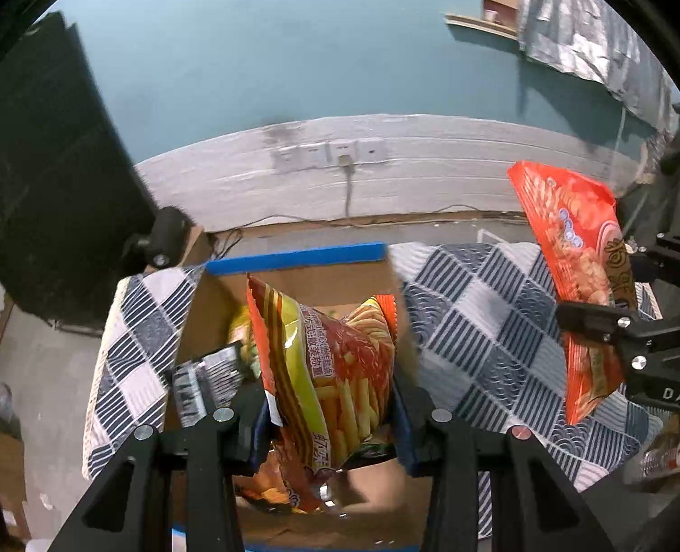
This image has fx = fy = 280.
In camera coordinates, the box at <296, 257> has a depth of 30.9 centimeters.
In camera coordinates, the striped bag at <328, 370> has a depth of 7.7 centimeters.
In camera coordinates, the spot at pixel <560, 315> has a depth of 11.8 centimeters.
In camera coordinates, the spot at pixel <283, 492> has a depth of 18.5 centimeters.
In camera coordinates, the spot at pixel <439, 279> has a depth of 36.9 centimeters.
